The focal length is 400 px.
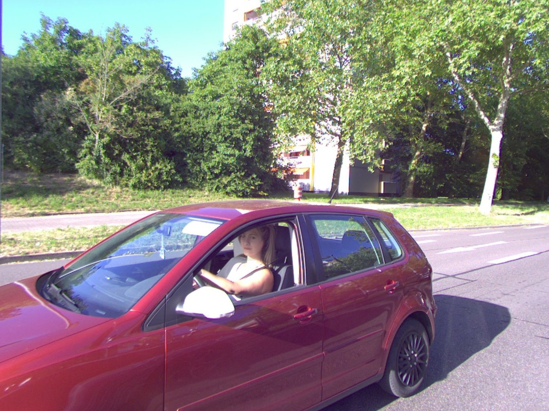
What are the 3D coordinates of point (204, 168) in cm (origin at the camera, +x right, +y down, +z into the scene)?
(-394, -199, 2198)

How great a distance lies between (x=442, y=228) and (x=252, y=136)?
1118 cm

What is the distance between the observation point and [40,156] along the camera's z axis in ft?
60.1

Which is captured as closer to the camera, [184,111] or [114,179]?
[114,179]

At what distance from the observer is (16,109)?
61.5 ft

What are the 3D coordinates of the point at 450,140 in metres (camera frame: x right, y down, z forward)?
(17.88, -6.46, 40.67)

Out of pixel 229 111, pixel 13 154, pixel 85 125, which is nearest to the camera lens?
pixel 13 154

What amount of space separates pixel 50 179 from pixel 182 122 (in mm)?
7306

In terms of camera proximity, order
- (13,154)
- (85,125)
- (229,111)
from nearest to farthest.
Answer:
(13,154) < (85,125) < (229,111)

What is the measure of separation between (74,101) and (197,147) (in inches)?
260

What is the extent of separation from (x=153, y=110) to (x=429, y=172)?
28.2m

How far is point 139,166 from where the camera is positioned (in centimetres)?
2006

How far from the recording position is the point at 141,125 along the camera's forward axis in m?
21.4

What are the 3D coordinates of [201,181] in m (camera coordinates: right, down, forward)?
(-4.06, -1.31, 21.83)

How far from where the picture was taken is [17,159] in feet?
58.4

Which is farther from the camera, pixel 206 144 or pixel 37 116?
pixel 206 144

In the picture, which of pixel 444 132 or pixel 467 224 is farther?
pixel 444 132

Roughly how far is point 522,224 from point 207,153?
16606 mm

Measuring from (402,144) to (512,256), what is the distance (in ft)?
109

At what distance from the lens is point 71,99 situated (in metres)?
20.0

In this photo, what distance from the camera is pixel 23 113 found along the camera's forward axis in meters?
18.9

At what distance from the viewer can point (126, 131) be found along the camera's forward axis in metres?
18.7

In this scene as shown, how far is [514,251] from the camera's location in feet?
35.9
